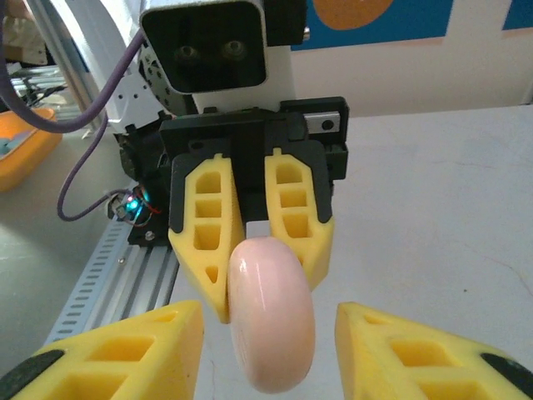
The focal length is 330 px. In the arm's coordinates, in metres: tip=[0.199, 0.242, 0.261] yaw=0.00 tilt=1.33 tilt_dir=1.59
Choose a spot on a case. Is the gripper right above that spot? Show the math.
Case: at (271, 329)
Where the gripper would land: (269, 317)
Offset right in the image ≈ 0.001 m
Offset up in the image ≈ -0.008 m
Image right, in the arm's axes = (cos(yaw), sin(yaw)) = (cos(0.00), sin(0.00)) = (1.000, 0.000)
Image up, in the arm's axes = (-sin(yaw), cos(yaw)) = (0.000, 1.000)
Move = offset right × image right + offset up × image up = 0.001 × (1.000, 0.000) + (-0.008) × (0.000, 1.000) = (0.001, -0.008) m
Goal = tip + move = (0.199, 0.242) + (0.001, -0.008) = (0.200, 0.234) m
Length of the move = √(0.001² + (-0.008)²) = 0.008 m
Lined up (within 0.02 m)? 0.008 < 0.02, so yes
